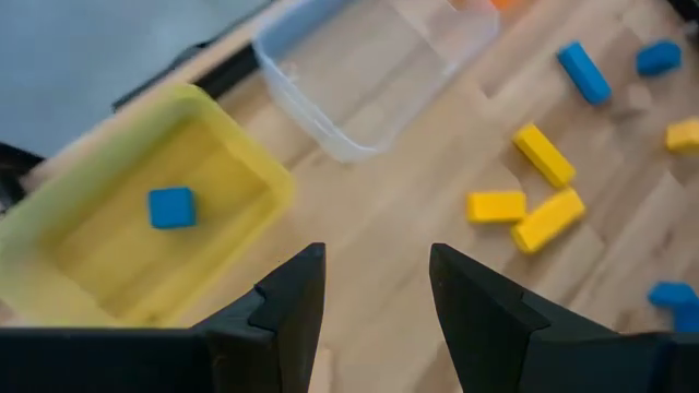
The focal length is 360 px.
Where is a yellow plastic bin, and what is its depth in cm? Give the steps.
Pixel: (98, 271)
Edges: (74, 169), (203, 291)
Size in pixels = √((203 − 74)² + (291 − 169)²) = 178 px
True size ≈ 13.3 cm
Distance from the camera = focal length × true size / size in pixels = 360 × 13.3 / 178 = 26.9 cm
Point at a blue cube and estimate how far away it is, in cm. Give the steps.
Pixel: (170, 201)
Edges: (149, 211), (193, 205)
Size in pixels = √((193 − 149)² + (211 − 205)²) = 44 px
True size ≈ 3.3 cm
Distance from the camera = focal length × true size / size in pixels = 360 × 3.3 / 44 = 27.0 cm
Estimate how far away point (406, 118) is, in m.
0.371
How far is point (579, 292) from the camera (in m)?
0.386
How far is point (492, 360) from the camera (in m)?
0.072
